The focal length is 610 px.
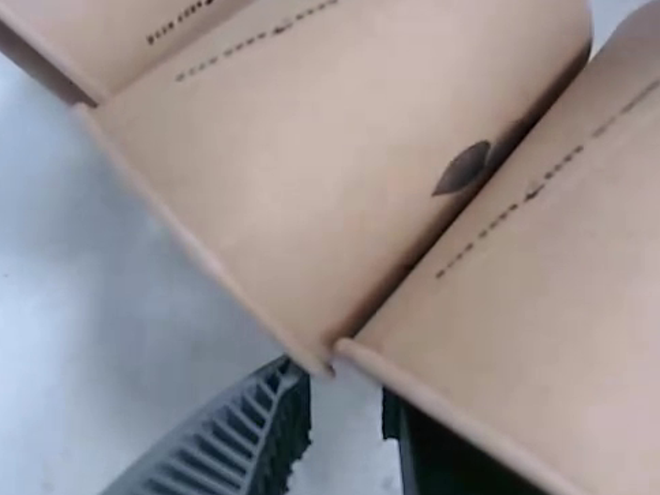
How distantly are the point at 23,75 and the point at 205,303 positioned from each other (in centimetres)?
9.7

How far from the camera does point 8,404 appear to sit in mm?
174

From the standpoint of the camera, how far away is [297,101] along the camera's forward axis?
0.412ft

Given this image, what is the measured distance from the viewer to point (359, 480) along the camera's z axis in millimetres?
146

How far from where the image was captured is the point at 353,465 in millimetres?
147

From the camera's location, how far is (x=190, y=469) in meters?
0.122

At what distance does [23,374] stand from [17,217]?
1.83 inches

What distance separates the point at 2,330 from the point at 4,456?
35 mm

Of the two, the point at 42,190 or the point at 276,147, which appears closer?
the point at 276,147

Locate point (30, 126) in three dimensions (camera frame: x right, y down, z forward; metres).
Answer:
(-0.092, -0.037, 0.192)

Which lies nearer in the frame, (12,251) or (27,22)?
(27,22)

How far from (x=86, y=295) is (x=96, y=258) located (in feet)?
0.035

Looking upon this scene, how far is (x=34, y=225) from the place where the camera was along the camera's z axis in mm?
184

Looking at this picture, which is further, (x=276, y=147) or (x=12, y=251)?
(x=12, y=251)

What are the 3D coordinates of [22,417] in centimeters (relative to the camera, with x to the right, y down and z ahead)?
(-8.5, 4.7, 17.2)

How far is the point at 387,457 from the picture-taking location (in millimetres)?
145

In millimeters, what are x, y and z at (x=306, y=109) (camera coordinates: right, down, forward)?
(-5, -28, 126)

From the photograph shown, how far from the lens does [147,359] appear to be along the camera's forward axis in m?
0.167

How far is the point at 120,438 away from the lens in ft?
0.537

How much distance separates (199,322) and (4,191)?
7.7 centimetres

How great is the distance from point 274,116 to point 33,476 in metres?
0.120
